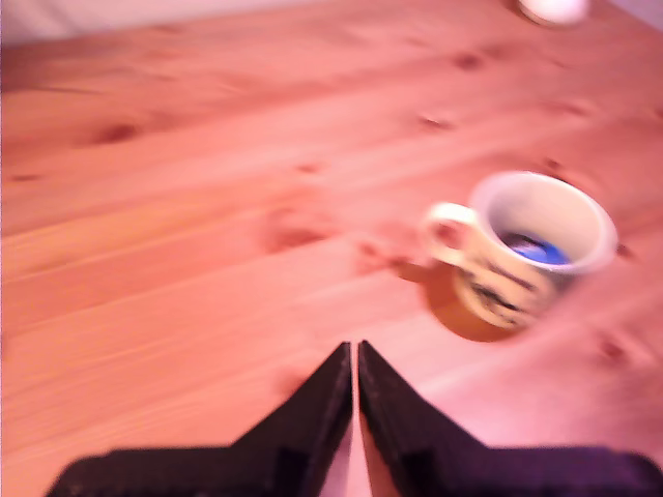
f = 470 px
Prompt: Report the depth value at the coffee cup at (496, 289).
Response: I'd say 335 millimetres.

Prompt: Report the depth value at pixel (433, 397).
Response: I'd say 325 millimetres.

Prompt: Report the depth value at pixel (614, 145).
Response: I'd say 558 millimetres.

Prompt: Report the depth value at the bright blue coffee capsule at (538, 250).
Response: I'd say 343 millimetres.

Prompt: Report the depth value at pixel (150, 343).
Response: I'd say 341 millimetres.

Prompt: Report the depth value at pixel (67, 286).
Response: I'd say 372 millimetres.

